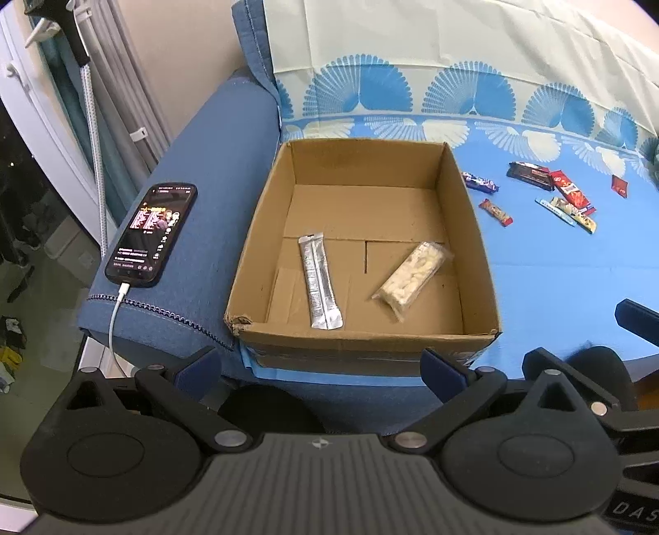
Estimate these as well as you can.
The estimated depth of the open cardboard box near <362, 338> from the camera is 28.0 centimeters.
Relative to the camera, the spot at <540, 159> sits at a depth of 59.1 centimeters.
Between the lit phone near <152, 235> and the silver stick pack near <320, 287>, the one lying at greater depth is the silver stick pack.
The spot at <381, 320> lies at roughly 39.0 centimeters from the camera.
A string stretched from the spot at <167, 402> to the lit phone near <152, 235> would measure 31.2 centimeters.
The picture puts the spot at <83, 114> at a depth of 56.0 centimeters.
